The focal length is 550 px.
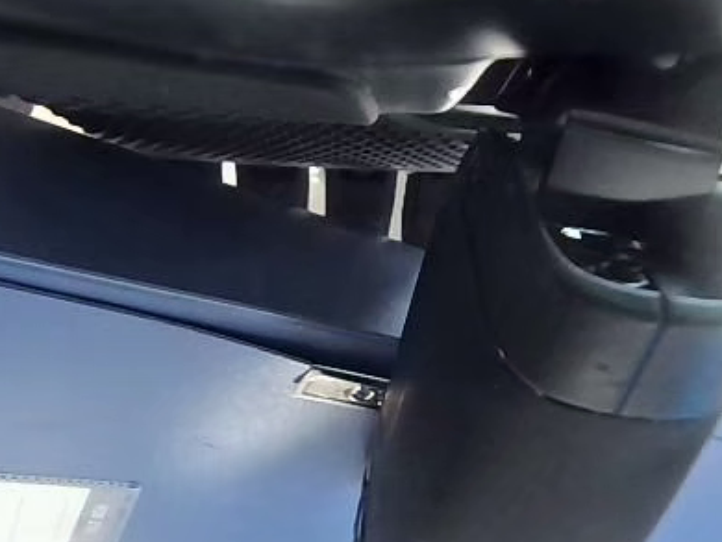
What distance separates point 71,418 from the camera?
97 millimetres

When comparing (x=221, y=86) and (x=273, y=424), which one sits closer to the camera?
(x=221, y=86)

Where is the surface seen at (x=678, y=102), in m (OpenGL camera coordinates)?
(0.030, 0.016, -0.054)

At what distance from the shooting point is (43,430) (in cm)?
9.8

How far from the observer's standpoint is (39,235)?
0.086 metres

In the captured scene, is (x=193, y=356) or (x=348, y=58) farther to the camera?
(x=193, y=356)

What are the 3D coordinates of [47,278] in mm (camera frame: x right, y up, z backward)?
(-47, -1, -83)

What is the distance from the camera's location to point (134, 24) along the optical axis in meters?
0.049

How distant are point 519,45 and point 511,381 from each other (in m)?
0.030

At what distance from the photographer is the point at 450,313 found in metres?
0.054

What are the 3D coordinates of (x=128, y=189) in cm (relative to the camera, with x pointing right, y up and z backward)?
(-4.2, 1.4, -10.3)

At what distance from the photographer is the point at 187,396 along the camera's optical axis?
94 millimetres

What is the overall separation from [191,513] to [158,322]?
0.049 metres

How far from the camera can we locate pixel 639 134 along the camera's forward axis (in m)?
0.052

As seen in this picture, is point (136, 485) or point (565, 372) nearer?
point (565, 372)

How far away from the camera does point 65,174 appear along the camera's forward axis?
100mm

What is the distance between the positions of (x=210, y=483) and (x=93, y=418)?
25mm

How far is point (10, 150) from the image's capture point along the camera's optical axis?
10.1cm

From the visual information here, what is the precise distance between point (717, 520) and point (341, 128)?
134 mm

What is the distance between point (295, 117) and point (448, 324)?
0.027 meters
